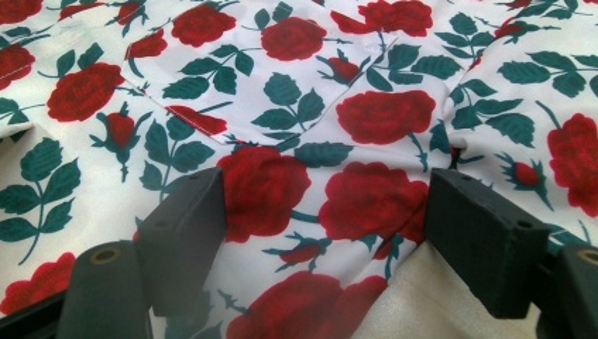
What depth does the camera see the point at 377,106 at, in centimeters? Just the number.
12.4

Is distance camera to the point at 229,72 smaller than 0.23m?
yes

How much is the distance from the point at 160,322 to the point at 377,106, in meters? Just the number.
0.104

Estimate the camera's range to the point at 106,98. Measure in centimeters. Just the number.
13.3

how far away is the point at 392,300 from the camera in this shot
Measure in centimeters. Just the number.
9.3

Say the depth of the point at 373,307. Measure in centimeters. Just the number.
9.2

